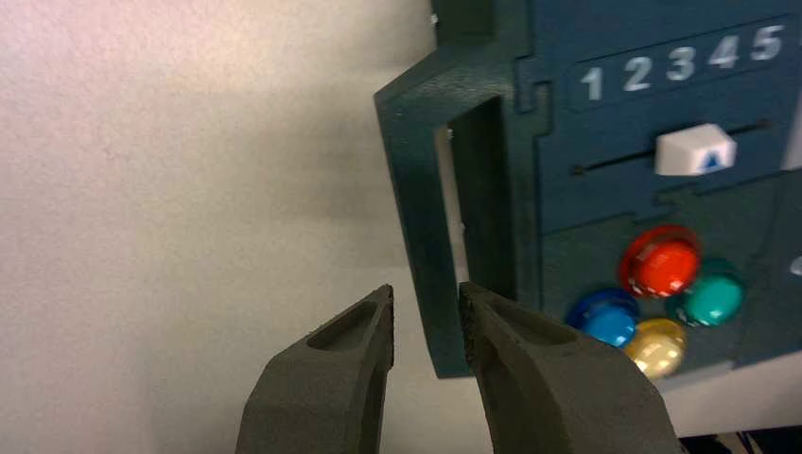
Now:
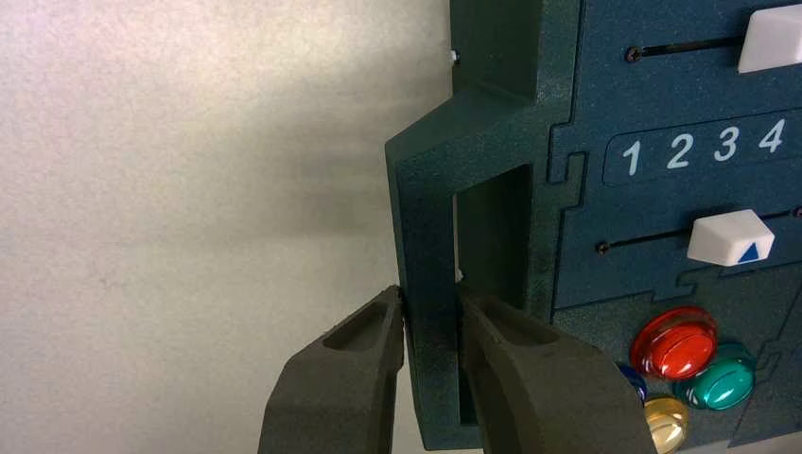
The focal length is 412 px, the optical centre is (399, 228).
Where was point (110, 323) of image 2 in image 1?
[127, 188]
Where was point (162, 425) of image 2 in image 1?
[171, 313]
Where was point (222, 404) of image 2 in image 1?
[234, 294]
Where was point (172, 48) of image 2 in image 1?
out of view
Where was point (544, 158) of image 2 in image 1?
moved
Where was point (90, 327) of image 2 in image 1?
[107, 190]
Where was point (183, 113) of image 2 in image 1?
out of view
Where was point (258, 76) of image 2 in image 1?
out of view
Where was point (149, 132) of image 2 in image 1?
out of view
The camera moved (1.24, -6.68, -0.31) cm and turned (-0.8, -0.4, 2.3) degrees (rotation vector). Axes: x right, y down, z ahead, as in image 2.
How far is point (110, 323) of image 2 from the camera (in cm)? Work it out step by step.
In image 1: (127, 188)
Lens distortion: small
Without the rotation = (127, 188) rotated by (0.8, 0.4, -2.3) degrees = (129, 193)
Shift in y = 193 − 323 = -130 px
Pixels from centre = 193 − 228 = -35 px
Depth = (focal length × move down − pixels from centre × move ahead) ÷ shift = (412 × (-6.68) − (-35) × (-0.31)) ÷ (-130) = (-2752.16 − 10.85) ÷ (-130) = -2763.01 ÷ (-130) = 21.3 cm
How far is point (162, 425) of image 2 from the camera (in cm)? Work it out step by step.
In image 1: (171, 313)
Lens distortion: small
Without the rotation = (171, 313) rotated by (0.8, 0.4, -2.3) degrees = (179, 316)
Shift in y = 316 − 425 = -109 px
Pixels from centre = 316 − 228 = 88 px
Depth = (focal length × move down − pixels from centre × move ahead) ÷ shift = (412 × (-6.68) − 88 × (-0.31)) ÷ (-109) = (-2752.16 − (-27.28)) ÷ (-109) = -2724.88 ÷ (-109) = 25.0 cm
